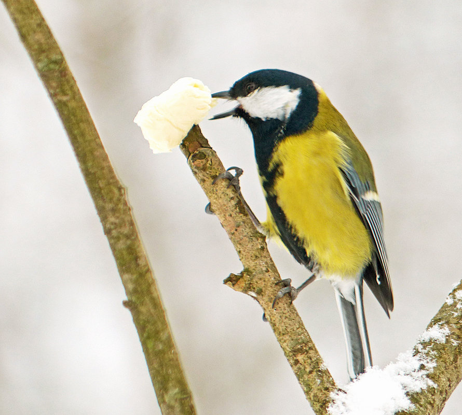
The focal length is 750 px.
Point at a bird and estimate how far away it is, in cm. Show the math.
Position in the image: (316, 195)
Opposite edges: (267, 69), (370, 365)
Span in the image = sqrt((370 - 267)**2 + (365 - 69)**2) = 313 px
True span ~ 13.3 cm
Depth = focal length * true span / span in the image = 750 * 13.3 / 313 = 31.9 cm
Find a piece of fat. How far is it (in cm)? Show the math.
Position in the image: (174, 113)
Opposite edges: (146, 138), (205, 85)
Span in the image = sqrt((205 - 146)**2 + (138 - 85)**2) = 79 px
True span ~ 2.9 cm
Depth = focal length * true span / span in the image = 750 * 2.9 / 79 = 27.5 cm
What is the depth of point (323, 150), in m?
0.312
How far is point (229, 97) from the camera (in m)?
0.323
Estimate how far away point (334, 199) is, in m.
0.314
